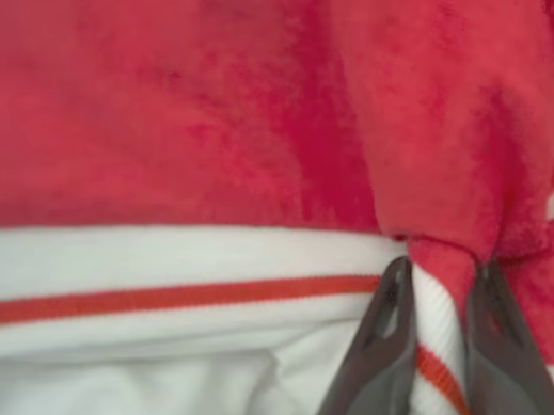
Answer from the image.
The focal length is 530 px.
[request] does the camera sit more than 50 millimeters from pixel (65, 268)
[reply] Yes.
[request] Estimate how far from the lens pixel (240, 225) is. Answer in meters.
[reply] 0.100 meters.
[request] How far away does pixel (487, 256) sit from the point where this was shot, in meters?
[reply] 0.087 meters.
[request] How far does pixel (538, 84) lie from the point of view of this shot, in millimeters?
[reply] 77 millimeters.
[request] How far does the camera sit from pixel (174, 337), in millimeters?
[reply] 97 millimeters.
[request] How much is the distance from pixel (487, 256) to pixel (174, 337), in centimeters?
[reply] 5.6 centimeters.
